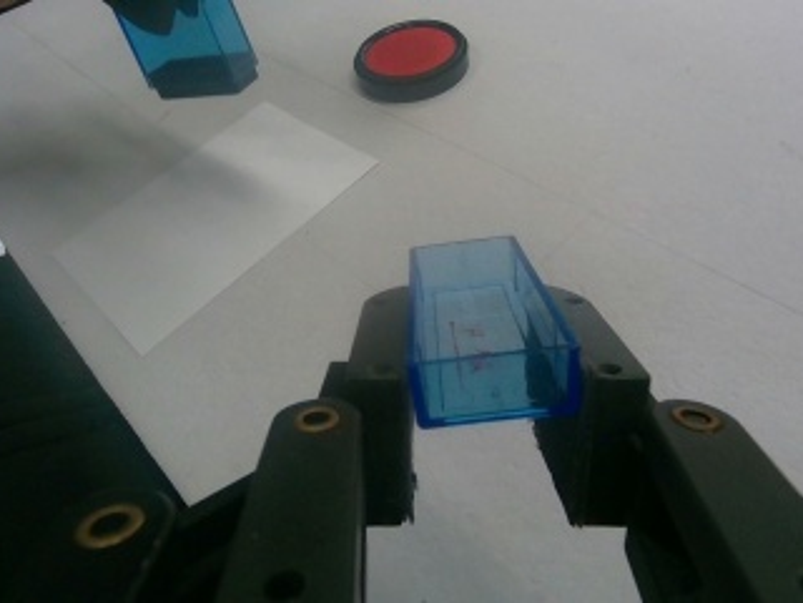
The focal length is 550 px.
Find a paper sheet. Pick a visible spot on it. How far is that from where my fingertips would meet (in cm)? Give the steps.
Where the fingertips would meet: at (465, 342), depth ≈ 11.2 cm
Paper sheet: at (212, 219), depth ≈ 28.3 cm
Forward = object depth - fingertip depth = 28.3 - 11.2 = 17.1 cm
Right of the fingertips ≈ -11.8 cm
Down from the fingertips ≈ -5.1 cm
Straight-line distance = sqrt(forward^2 + right^2 + down^2) = sqrt(17.1^2 + (-11.8)^2 + (-5.1)^2) = 21.4 cm
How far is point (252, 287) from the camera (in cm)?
25.1
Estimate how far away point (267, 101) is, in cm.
33.9
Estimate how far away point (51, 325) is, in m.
0.263
